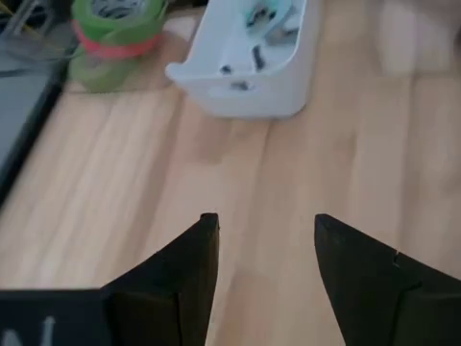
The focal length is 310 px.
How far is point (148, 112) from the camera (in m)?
0.426
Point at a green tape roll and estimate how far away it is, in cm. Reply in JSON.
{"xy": [98, 73], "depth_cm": 46.6}
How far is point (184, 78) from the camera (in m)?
0.307
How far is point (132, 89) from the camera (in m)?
0.461
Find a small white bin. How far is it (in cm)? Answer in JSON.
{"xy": [271, 96], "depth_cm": 30.4}
